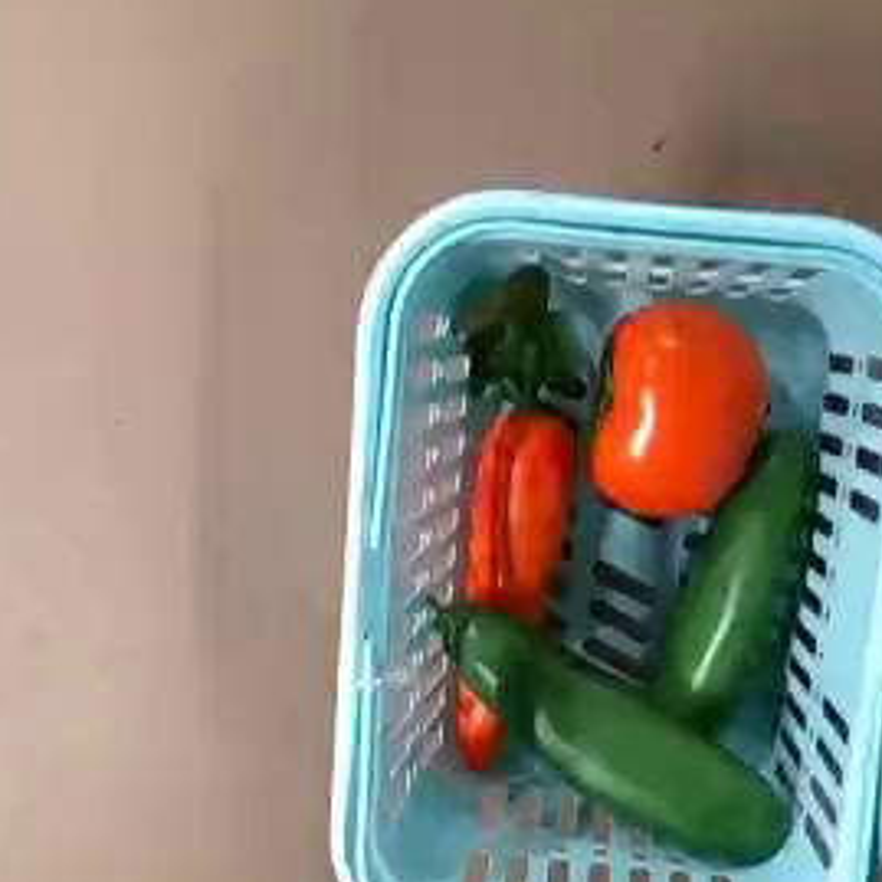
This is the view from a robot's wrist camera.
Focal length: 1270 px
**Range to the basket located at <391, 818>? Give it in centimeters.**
Estimated at 49.6 cm.

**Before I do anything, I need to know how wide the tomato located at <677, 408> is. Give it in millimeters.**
Around 67 mm across.

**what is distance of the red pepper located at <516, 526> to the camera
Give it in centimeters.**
The depth is 54.7 cm.

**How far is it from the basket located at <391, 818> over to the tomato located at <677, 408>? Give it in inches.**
It comes to 7.7 in.

